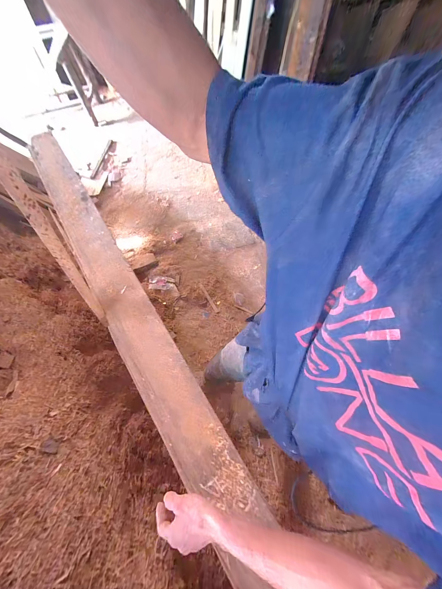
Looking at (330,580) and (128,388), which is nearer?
(330,580)

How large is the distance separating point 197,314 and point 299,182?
1284mm

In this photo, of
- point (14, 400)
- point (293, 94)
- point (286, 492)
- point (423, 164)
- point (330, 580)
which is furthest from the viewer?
point (286, 492)

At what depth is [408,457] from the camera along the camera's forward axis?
0.212 m

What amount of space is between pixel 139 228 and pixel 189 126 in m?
1.599

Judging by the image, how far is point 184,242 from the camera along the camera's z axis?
1.693 m

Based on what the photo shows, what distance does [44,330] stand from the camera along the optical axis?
35.31 inches

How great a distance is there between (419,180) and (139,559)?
100.7 cm

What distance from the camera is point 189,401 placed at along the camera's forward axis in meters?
0.570

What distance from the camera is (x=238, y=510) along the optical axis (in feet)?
1.555

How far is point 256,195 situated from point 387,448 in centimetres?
28.9

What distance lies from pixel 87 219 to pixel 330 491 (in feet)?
3.274

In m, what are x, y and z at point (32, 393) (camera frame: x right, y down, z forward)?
(-0.642, 0.336, 0.745)

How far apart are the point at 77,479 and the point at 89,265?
641mm

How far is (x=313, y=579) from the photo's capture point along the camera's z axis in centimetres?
27.6

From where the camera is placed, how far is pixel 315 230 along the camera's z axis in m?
0.243

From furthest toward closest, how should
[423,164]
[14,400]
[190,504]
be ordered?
[14,400], [190,504], [423,164]

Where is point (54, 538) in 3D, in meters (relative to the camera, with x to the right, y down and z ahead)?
(-0.424, 0.616, 0.550)

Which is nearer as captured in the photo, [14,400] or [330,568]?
[330,568]

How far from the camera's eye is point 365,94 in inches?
7.26

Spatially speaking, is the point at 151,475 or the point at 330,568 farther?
the point at 151,475

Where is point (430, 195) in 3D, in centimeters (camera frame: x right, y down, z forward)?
(14.3, -6.8, 17.1)

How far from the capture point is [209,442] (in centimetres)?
53.1
